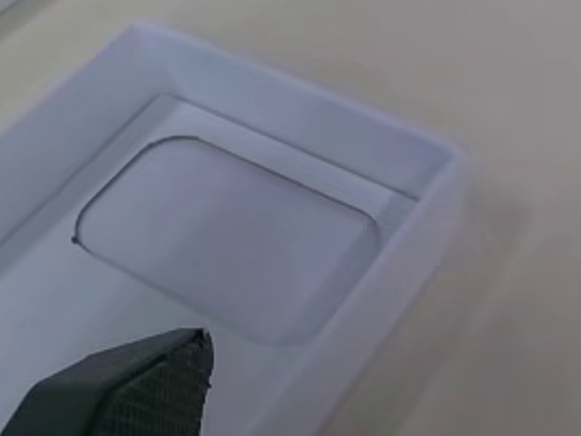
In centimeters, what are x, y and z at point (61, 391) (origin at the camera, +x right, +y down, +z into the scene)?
(-2.0, 1.6, 7.8)

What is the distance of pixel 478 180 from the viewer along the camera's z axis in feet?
0.668

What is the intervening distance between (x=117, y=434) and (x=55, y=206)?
0.530ft

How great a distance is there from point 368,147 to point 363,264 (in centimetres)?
3.1

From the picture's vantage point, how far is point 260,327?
193mm

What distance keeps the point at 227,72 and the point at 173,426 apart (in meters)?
0.153

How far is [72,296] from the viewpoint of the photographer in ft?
0.690

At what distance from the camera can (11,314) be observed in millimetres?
211

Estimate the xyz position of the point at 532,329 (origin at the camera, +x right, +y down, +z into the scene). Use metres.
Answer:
(0.051, 0.023, 0.175)

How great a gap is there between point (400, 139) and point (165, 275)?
0.211 feet

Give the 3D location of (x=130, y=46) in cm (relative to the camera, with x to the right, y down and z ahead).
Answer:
(-4.2, -4.6, 24.4)

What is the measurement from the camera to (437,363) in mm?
174

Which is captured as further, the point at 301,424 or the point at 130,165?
the point at 130,165

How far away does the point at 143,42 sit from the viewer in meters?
0.246

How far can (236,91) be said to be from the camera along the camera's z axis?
23.2cm

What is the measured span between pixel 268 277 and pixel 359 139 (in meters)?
0.041

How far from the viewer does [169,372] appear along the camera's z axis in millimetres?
86

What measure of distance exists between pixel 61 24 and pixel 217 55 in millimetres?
73

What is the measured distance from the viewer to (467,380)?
0.558 ft

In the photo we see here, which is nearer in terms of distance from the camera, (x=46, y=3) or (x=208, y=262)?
(x=208, y=262)
